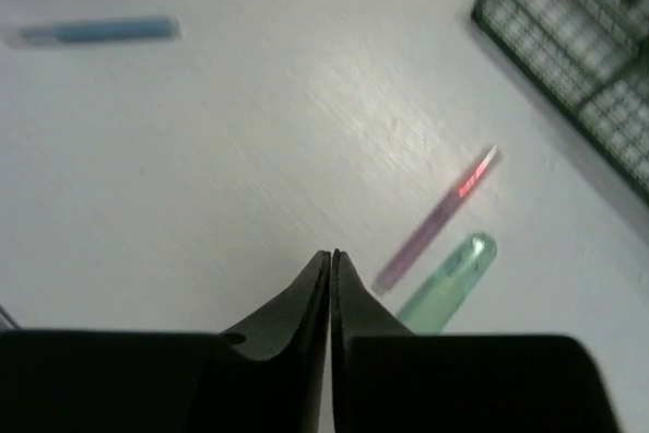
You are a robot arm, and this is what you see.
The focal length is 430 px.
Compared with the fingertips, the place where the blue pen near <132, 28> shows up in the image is higher.
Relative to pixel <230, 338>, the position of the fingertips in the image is higher.
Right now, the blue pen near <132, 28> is 23.9 cm from the gripper tips.
